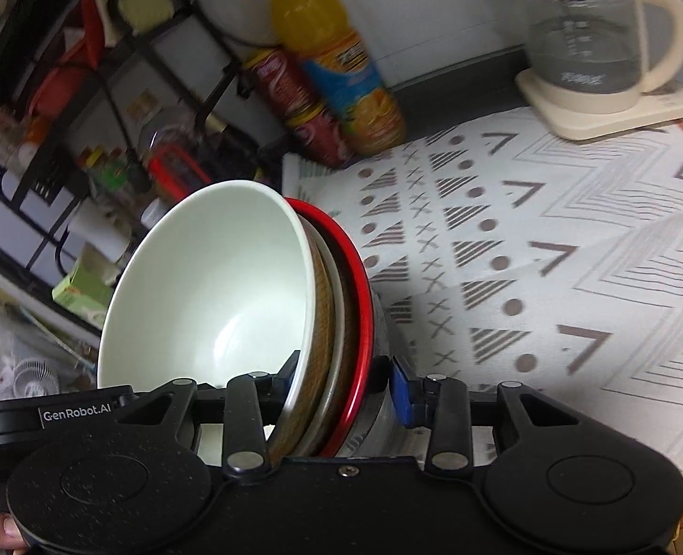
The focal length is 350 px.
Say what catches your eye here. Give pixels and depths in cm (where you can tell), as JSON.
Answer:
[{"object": "wire rack", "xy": [72, 86]}, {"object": "patterned cloth", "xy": [548, 249], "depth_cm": 25.2}, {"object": "glass kettle", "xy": [604, 49]}]

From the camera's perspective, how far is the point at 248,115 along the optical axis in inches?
16.91

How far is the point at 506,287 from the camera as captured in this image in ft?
0.837

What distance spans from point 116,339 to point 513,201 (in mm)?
332

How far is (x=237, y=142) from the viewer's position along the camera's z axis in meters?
0.394

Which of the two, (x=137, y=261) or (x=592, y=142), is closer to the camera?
(x=137, y=261)

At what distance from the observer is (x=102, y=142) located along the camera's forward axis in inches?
17.74

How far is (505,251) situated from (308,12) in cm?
30.9

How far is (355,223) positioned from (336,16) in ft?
0.778

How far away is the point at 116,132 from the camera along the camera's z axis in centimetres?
44.3

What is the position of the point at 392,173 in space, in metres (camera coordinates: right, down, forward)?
(0.060, -0.124, 0.399)

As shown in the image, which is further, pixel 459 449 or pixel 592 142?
pixel 592 142

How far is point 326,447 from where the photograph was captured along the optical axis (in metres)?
0.104

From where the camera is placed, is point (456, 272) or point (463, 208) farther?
point (463, 208)

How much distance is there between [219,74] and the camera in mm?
390

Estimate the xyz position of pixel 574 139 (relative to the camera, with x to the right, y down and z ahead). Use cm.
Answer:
(24.5, -14.6, 28.6)

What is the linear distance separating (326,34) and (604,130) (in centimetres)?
31.1

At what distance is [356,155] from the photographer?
45.4 cm
